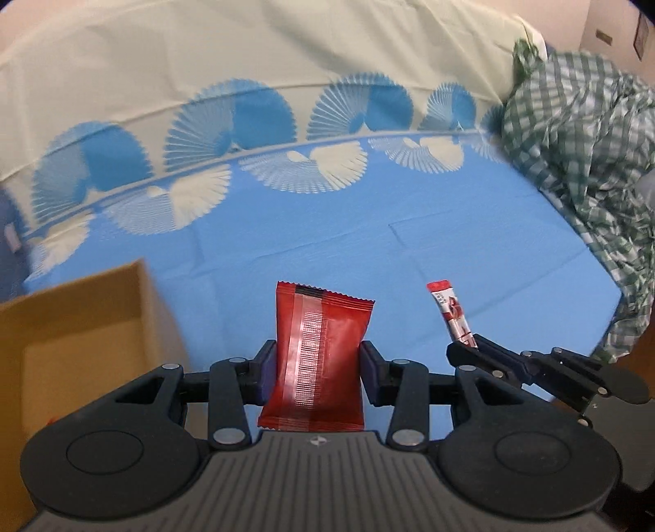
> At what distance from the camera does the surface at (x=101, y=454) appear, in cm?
approx. 4.4 cm
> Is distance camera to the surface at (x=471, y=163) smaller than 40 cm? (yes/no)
no
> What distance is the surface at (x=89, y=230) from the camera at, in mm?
approx. 472 mm
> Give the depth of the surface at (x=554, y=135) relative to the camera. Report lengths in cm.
approx. 58.0 cm
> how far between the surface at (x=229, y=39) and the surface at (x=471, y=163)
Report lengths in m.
approx. 0.646 m
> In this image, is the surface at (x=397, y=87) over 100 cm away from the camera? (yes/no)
no
